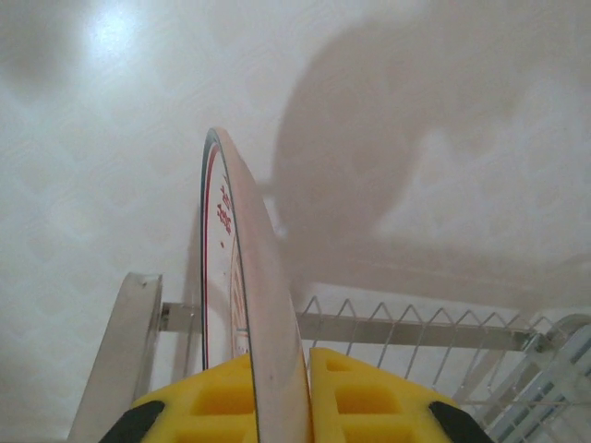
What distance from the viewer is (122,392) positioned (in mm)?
147

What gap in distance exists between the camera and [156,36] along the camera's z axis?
239mm

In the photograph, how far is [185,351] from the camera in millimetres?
408

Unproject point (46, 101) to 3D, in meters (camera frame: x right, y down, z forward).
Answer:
(-0.176, -0.088, 0.255)

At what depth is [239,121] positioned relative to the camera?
0.28 metres

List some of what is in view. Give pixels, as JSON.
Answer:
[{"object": "plate", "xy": [242, 278]}]

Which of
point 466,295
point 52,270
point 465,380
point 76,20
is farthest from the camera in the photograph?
point 465,380

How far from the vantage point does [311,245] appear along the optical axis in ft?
1.14

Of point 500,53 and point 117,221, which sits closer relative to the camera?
point 500,53

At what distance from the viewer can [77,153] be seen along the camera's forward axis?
27.7cm

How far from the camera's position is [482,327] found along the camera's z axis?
0.34m

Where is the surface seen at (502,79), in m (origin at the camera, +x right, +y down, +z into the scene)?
(0.161, -0.112, 0.280)

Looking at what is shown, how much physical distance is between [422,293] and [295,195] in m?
0.19

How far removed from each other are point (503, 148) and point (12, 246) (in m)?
0.44

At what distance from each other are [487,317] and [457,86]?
28.9 centimetres

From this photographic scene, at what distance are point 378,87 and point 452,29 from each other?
0.206 feet

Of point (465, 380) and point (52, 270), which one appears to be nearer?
point (52, 270)

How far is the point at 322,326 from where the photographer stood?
29.4 cm
